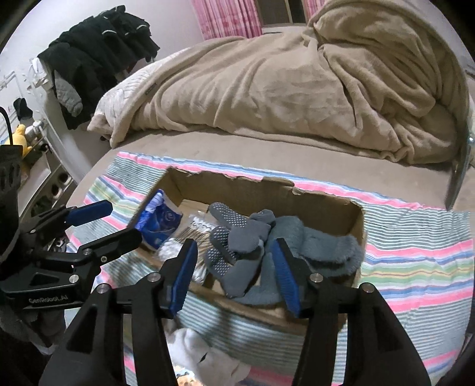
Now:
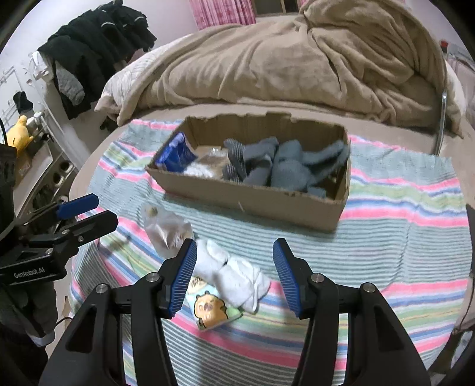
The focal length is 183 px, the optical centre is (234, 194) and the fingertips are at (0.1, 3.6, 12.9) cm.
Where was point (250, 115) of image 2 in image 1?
[241, 177]
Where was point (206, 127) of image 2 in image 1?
[191, 182]
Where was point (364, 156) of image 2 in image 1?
[377, 223]
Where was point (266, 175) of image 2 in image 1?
[254, 269]
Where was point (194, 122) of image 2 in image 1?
[177, 174]
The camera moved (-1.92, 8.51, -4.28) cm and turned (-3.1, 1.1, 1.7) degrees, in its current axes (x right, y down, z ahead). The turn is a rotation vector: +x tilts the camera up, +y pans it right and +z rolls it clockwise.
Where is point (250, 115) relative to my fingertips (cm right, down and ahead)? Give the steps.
Same point in image 1: (241, 177)
Lens distortion: too large to triangulate
Depth ≈ 24.5 cm
Right of the camera ≈ 2.2 cm
Down from the camera ≈ -11.4 cm
From the fingertips = (right, down, depth) - fingertips = (2.2, -11.4, 24.5) - (0.1, 3.6, 12.9) = (2.1, -15.0, 11.6) cm
Between the fingers? no
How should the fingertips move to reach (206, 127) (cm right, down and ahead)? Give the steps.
Same point in image 1: (191, 182)
Lens distortion: too large to triangulate
Depth ≈ 29.4 cm
Right of the camera ≈ -4.8 cm
Down from the camera ≈ -11.3 cm
From the fingertips = (right, down, depth) - fingertips = (-4.8, -11.3, 29.4) - (0.1, 3.6, 12.9) = (-4.9, -14.9, 16.5) cm
Between the fingers? no
